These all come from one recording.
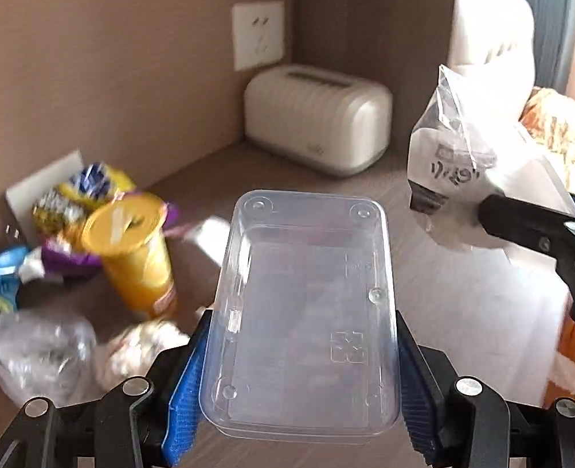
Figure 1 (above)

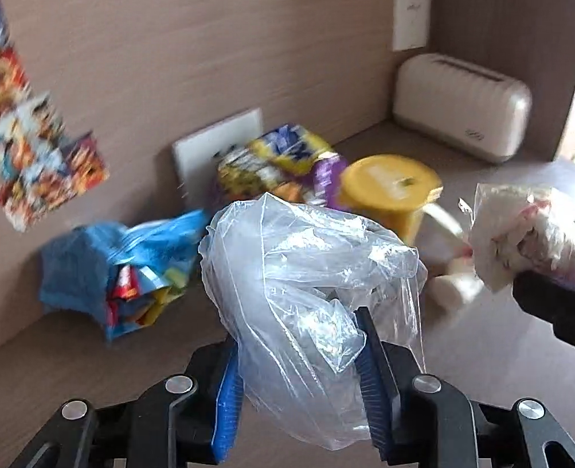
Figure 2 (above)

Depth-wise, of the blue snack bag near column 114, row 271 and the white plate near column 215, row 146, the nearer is the blue snack bag.
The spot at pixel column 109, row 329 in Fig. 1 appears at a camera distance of 242 millimetres.
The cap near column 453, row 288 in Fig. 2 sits 216 millimetres from the camera.
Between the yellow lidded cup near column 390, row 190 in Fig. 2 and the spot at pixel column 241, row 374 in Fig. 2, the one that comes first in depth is the spot at pixel column 241, row 374 in Fig. 2.
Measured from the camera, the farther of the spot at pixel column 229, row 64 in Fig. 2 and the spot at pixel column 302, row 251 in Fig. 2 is the spot at pixel column 229, row 64 in Fig. 2.
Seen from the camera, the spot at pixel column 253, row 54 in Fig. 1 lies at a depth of 405 millimetres.
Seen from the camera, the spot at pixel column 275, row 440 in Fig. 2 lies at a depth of 174 millimetres.
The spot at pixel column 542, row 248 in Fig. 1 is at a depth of 105 millimetres.
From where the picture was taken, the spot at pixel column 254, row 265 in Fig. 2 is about 90 millimetres away.
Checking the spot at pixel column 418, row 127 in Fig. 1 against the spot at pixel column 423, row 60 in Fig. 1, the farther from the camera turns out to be the spot at pixel column 423, row 60 in Fig. 1.
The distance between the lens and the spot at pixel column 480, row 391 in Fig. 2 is 182 millimetres.
